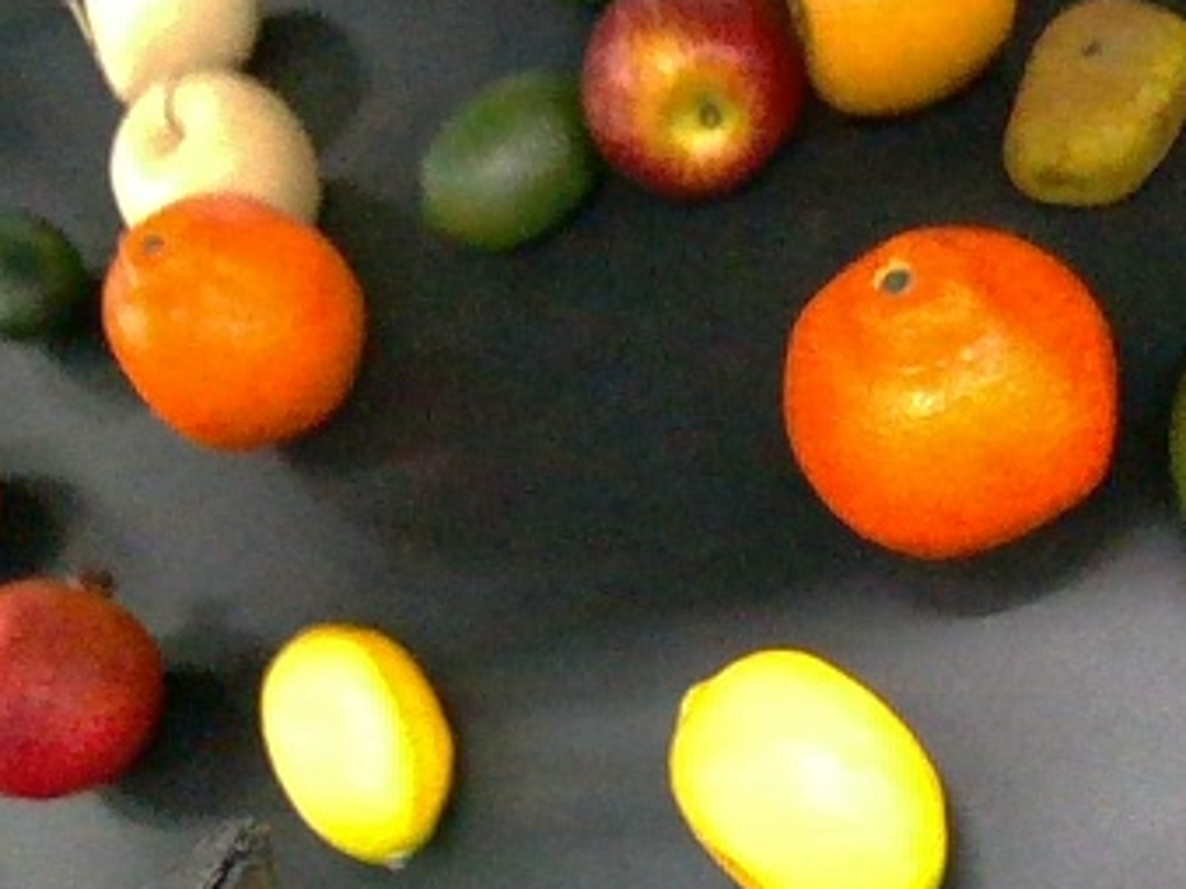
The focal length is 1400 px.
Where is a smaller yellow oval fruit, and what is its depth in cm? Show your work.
Pixel: (358, 740)
Edge pixels: (304, 631), (415, 853)
Apparent size = √((415 − 304)² + (853 − 631)²) = 248 px
Physical size ≈ 8.5 cm
Depth = focal length × physical size ÷ apparent size = 1400 × 8.5 ÷ 248 = 48.0 cm
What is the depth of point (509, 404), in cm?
52.1
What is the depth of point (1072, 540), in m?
0.41
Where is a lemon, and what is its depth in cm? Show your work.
Pixel: (809, 792)
Edge pixels: (736, 880), (897, 719)
Apparent size = √((897 − 736)² + (880 − 719)²) = 228 px
Physical size ≈ 6.3 cm
Depth = focal length × physical size ÷ apparent size = 1400 × 6.3 ÷ 228 = 38.7 cm
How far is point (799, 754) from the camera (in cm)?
38.0
